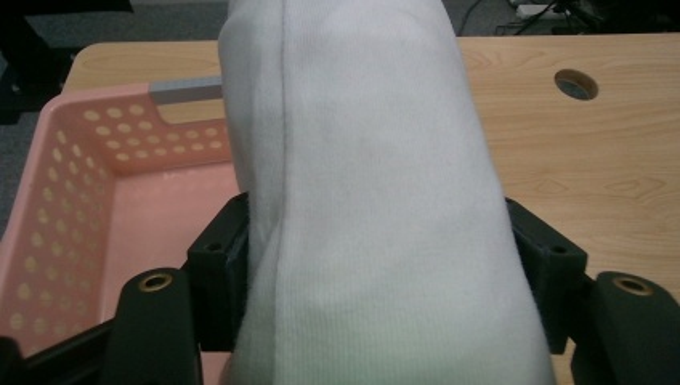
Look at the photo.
Operator: Which sits closer to the camera, the white cloth roll located at x=369, y=199 or point x=165, y=166, in this frame?
Robot: the white cloth roll located at x=369, y=199
Operator: How much distance separates the camera from point x=637, y=95?
Robot: about 396 millimeters
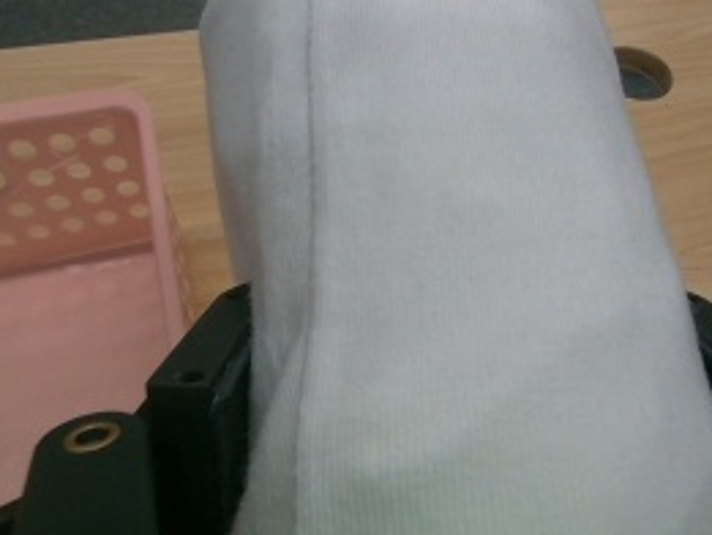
Operator: Which sits closer to the camera, point x=132, y=358 or the cloth located at x=456, y=296, in this frame?
Robot: the cloth located at x=456, y=296
Operator: How much distance separates the camera from point x=132, y=61?
Robot: about 387 millimeters
